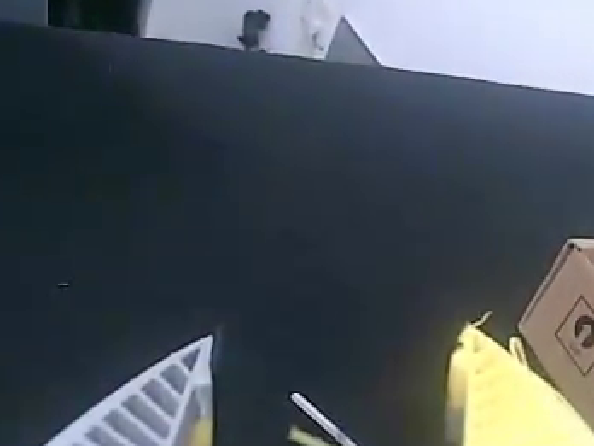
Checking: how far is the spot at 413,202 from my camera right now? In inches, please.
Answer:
About 16.5in.
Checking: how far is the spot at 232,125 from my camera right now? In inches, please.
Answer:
About 16.8in.
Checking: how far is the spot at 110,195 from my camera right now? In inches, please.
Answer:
About 13.7in.
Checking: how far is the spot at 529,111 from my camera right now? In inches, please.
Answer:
About 22.2in.
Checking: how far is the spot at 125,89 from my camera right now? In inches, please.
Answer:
About 16.7in.
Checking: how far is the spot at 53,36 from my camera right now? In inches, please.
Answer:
About 17.6in.
